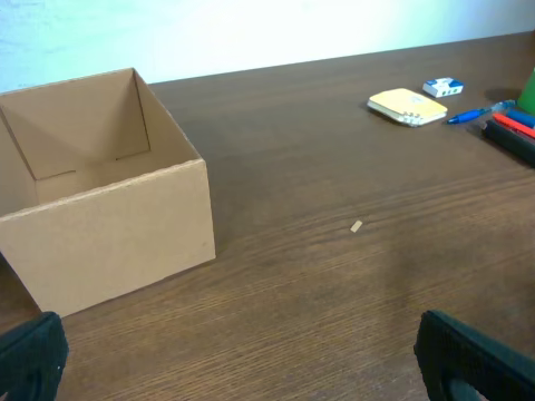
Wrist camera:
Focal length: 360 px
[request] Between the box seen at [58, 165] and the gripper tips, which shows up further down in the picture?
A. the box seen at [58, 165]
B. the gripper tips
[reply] B
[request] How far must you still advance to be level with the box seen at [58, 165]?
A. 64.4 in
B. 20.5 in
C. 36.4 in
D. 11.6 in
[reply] D
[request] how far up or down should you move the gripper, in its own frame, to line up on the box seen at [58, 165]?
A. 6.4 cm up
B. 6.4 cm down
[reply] B
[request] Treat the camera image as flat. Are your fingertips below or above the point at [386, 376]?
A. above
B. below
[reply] A
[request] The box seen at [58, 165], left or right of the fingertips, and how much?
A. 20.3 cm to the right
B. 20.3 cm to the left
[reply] B
